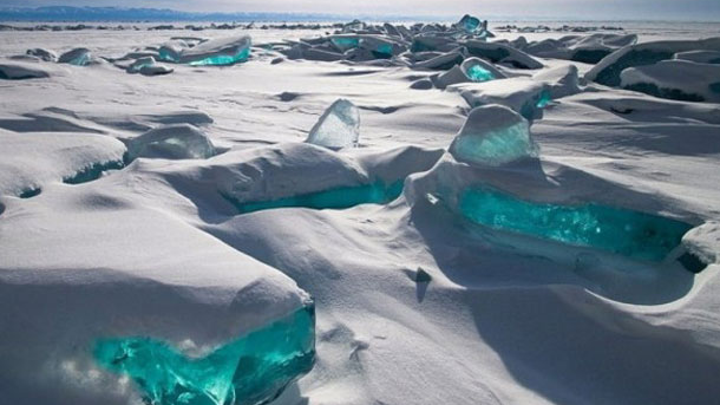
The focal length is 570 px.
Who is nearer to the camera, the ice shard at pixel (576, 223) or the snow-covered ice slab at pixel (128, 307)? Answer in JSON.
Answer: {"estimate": "snow-covered ice slab"}
